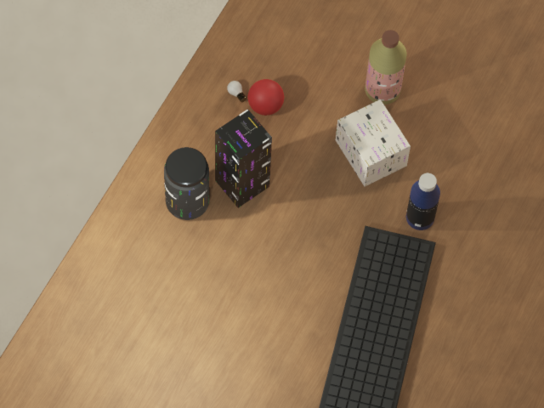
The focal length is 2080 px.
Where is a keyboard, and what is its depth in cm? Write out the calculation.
Location: (378, 321)
Endpoints: (342, 316), (413, 333)
Apparent span = sqrt((413 - 342)^2 + (333 - 316)^2) = 73 px
Real span: about 12.8 cm
Distance from the camera = focal length * real span / apparent span = 2080 * 12.8 / 73 = 364.7 cm
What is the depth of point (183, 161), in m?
3.619
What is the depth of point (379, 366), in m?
3.607
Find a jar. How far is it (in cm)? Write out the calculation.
Location: (186, 184)
Endpoints: (165, 183), (208, 183)
Apparent span = 208 - 165 = 43 px
Real span: about 7.6 cm
Distance from the camera = focal length * real span / apparent span = 2080 * 7.6 / 43 = 367.6 cm
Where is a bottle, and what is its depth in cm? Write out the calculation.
Location: (423, 202)
Endpoints: (409, 198), (437, 204)
Apparent span = sqrt((437 - 409)^2 + (204 - 198)^2) = 29 px
Real span: about 5.1 cm
Distance from the camera = focal length * real span / apparent span = 2080 * 5.1 / 29 = 365.8 cm
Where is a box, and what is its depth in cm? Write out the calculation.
Location: (372, 143)
Endpoints: (353, 112), (391, 172)
Apparent span = sqrt((391 - 353)^2 + (172 - 112)^2) = 71 px
Real span: about 13.1 cm
Distance from the camera = focal length * real span / apparent span = 2080 * 13.1 / 71 = 383.8 cm
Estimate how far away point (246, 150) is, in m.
3.574
